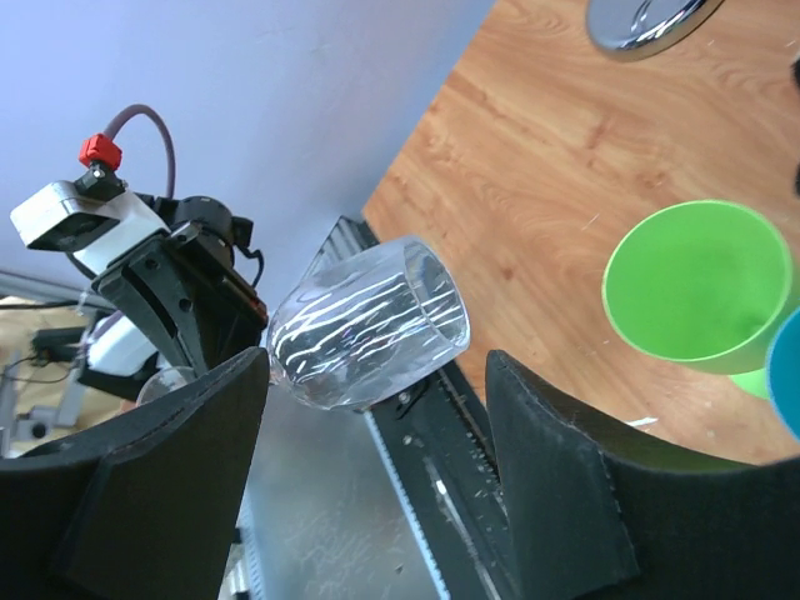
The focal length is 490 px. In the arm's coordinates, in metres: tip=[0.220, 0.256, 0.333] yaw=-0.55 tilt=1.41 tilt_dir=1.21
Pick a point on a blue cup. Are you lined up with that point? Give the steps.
Blue cup: pixel (784, 350)
Where the gripper would land, going straight down: (724, 457)
Offset right in the image ≈ 0.076 m
Offset up in the image ≈ 0.023 m
Image right, in the arm's axes = (cos(yaw), sin(yaw)) = (cos(-0.55), sin(-0.55)) = (0.853, -0.523)
Image up, in the arm's axes = (-sin(yaw), cos(yaw)) = (0.523, 0.853)
Move = offset right * image right + offset up * image up = 0.076 * (0.853, -0.523) + 0.023 * (0.523, 0.853) = (0.077, -0.020) m
Goal = tip + move = (0.220, 0.256) + (0.077, -0.020) = (0.297, 0.236) m
Length of the move = sqrt(0.077^2 + (-0.020)^2) = 0.080 m
Lined up (within 0.02 m)? 0.080 >= 0.02, so no
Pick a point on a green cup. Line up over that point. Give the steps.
Green cup: pixel (701, 288)
Where the gripper would land, going straight down: (724, 457)
Offset right in the image ≈ 0.041 m (measured parallel to the ground, though from here the point appears left of the landing spot)
Offset up in the image ≈ 0.086 m
Image right, in the arm's axes = (cos(yaw), sin(yaw)) = (cos(-0.55), sin(-0.55)) = (0.853, -0.523)
Image up, in the arm's axes = (-sin(yaw), cos(yaw)) = (0.523, 0.853)
Move = offset right * image right + offset up * image up = 0.041 * (0.853, -0.523) + 0.086 * (0.523, 0.853) = (0.080, 0.052) m
Goal = tip + move = (0.220, 0.256) + (0.080, 0.052) = (0.300, 0.308) m
Length of the move = sqrt(0.080^2 + 0.052^2) = 0.095 m
Lined up before moving (within 0.02 m)? 0.095 >= 0.02, so no
